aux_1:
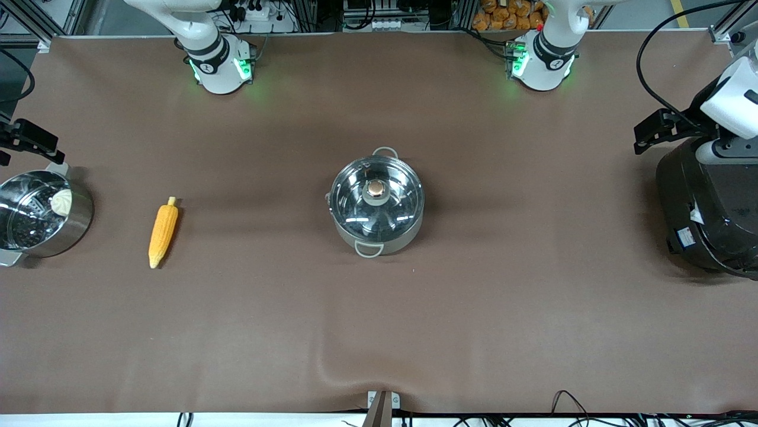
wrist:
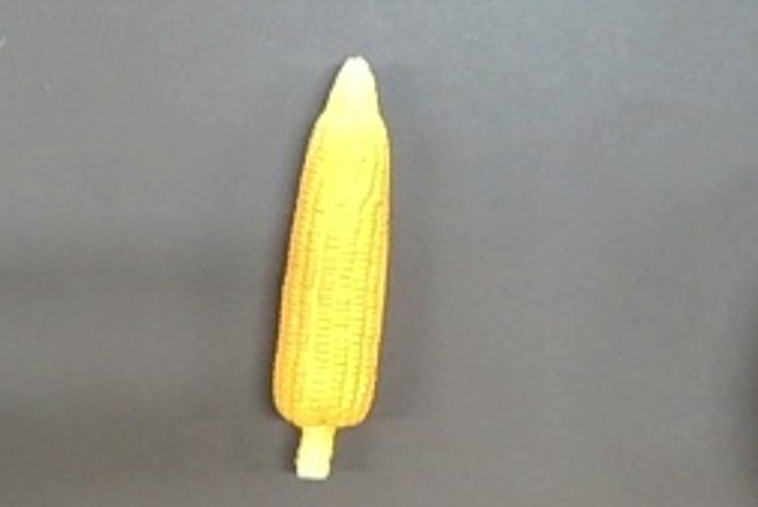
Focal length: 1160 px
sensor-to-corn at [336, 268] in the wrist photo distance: 54.9cm
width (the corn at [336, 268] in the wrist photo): 5.0cm
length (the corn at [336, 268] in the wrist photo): 21.1cm
